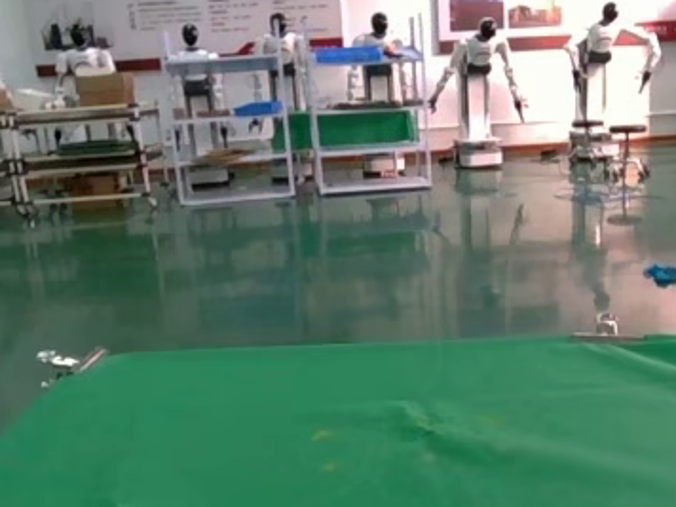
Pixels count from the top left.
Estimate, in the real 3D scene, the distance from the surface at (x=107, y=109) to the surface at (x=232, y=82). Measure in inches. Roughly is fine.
It comes to 36 inches.

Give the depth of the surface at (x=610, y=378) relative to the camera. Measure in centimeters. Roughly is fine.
About 75 centimeters.

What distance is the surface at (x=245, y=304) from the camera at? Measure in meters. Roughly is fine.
Approximately 3.30 meters.

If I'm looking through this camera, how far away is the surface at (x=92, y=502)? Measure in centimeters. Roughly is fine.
61 centimeters, roughly.

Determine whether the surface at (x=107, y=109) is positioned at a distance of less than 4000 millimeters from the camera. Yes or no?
no

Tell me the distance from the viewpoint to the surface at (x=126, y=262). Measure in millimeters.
Maybe 4028 millimeters.

